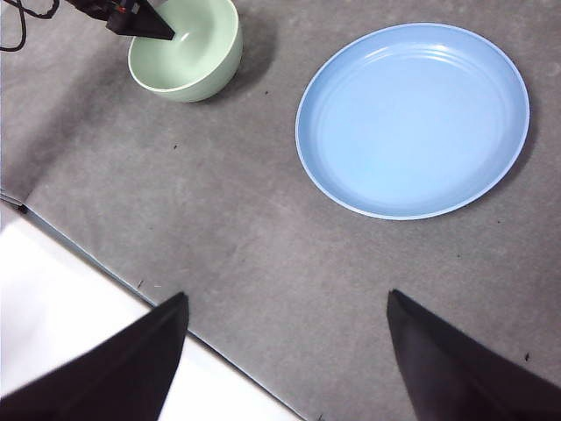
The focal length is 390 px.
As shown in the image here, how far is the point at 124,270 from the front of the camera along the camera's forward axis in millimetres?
421

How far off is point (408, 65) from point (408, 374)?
14.12 inches

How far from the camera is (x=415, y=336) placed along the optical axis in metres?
0.098

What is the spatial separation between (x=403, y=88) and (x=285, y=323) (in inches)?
9.87

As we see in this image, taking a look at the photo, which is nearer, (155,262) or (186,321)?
(186,321)

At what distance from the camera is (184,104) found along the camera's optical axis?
476 millimetres

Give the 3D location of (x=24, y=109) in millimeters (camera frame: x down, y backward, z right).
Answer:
(-143, -566, -376)

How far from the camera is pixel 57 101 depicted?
549mm

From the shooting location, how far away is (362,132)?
0.384m

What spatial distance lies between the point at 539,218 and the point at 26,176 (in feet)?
1.893

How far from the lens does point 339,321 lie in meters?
0.336

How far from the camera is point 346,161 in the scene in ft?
1.243

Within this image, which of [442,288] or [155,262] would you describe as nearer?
[442,288]

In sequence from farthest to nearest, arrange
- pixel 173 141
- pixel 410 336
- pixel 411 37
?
pixel 173 141, pixel 411 37, pixel 410 336

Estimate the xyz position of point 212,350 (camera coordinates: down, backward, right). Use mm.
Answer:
(130, -364, -69)

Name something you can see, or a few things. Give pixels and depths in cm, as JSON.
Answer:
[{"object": "plate", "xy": [412, 119], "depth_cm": 37.4}, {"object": "bowl", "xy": [186, 48], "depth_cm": 50.7}]

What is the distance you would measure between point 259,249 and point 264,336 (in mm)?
80

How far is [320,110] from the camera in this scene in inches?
16.03
